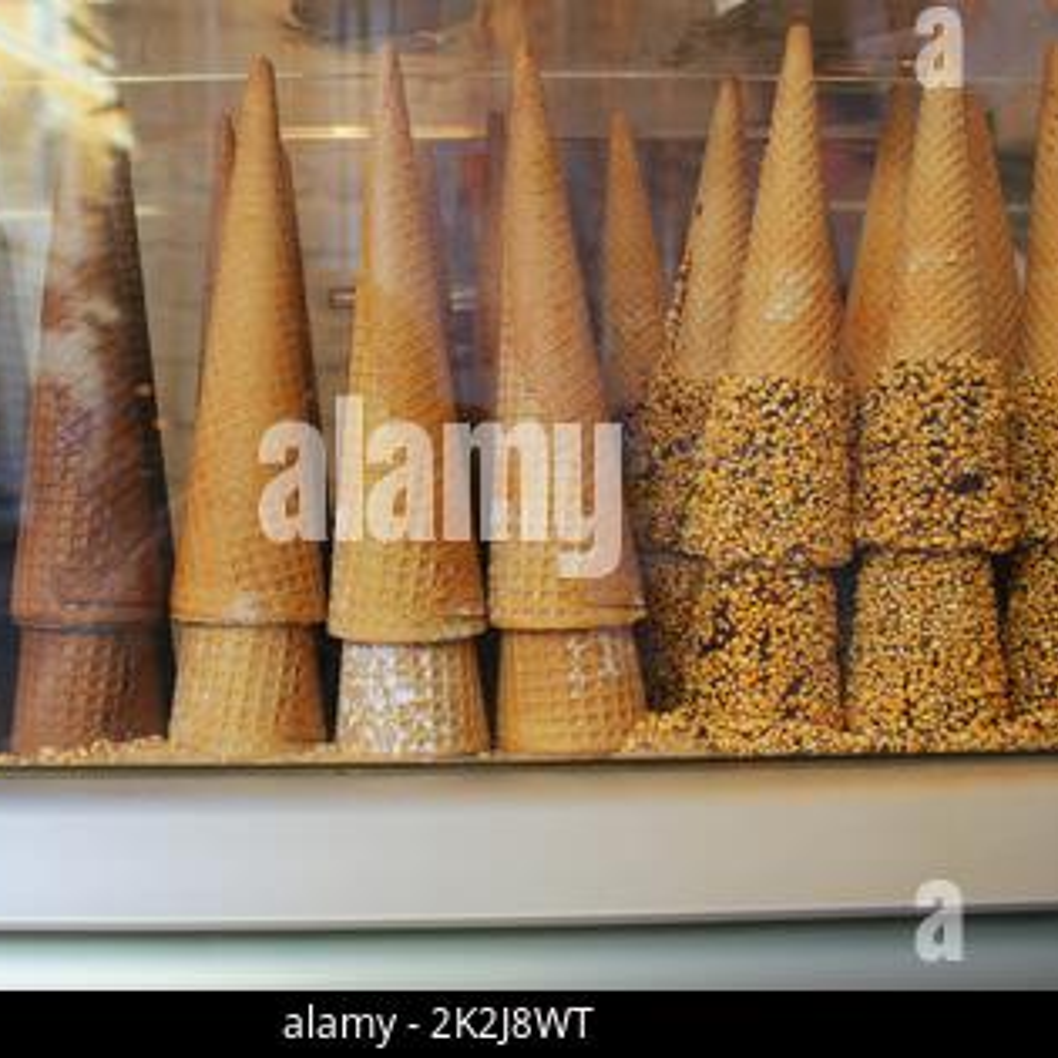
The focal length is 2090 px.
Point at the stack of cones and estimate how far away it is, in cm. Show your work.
Pixel: (555, 391)
Opposite edges: (522, 55), (576, 747)
Span in pixels = √((576 - 522)² + (747 - 55)²) = 694 px
Actual span ≈ 20.3 cm
Depth = focal length × actual span / span in pixels = 2090 × 20.3 / 694 = 61.1 cm
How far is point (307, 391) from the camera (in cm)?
61.9
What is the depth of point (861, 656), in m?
0.619
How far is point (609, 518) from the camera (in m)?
0.615
